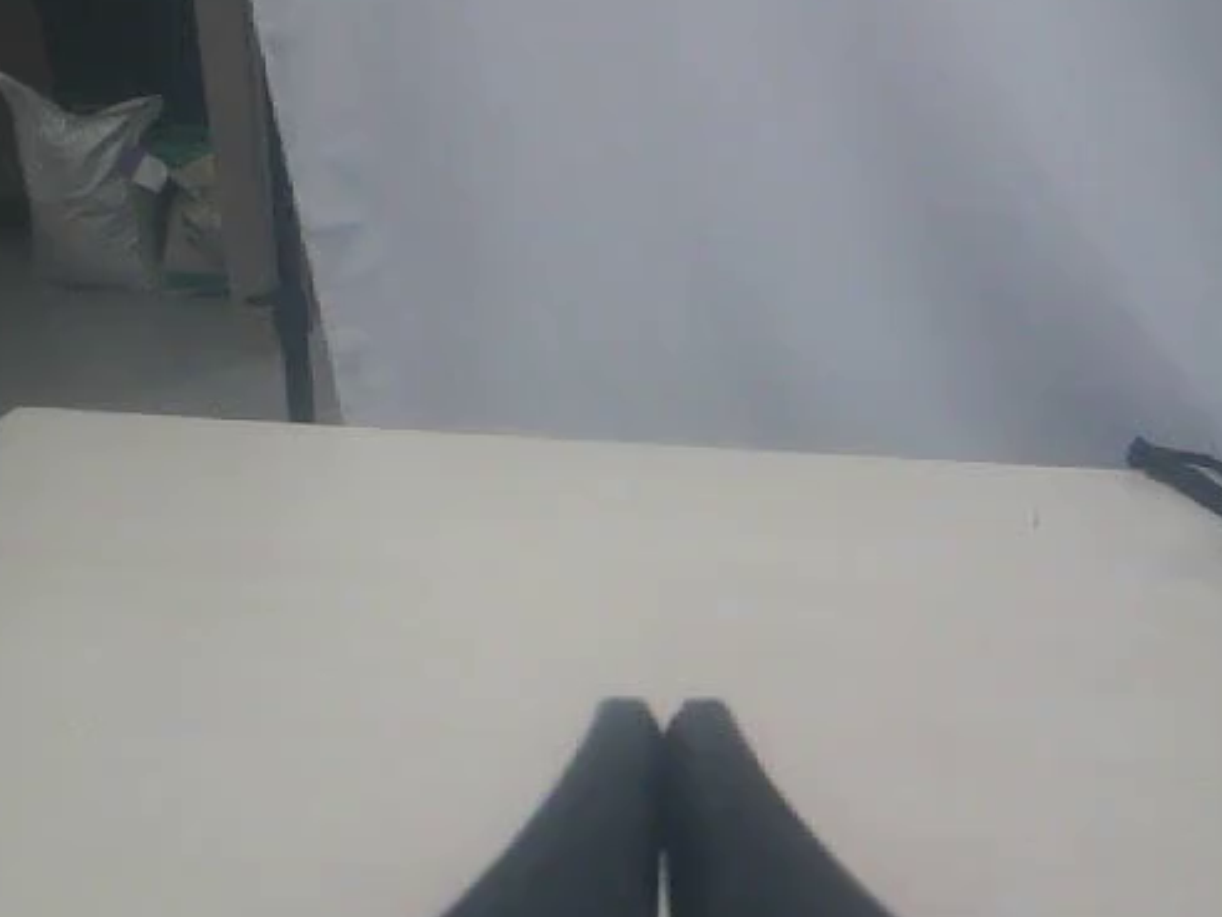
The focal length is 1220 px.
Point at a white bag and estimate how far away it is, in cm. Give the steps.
Position in the image: (90, 209)
Opposite edges: (75, 283), (77, 114)
Size in pixels = √((77 - 75)² + (283 - 114)²) = 169 px
Physical size ≈ 28.5 cm
Depth = focal length × physical size / size in pixels = 1220 × 28.5 / 169 = 205.7 cm
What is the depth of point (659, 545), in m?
0.582
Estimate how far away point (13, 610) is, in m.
0.512
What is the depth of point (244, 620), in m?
0.514
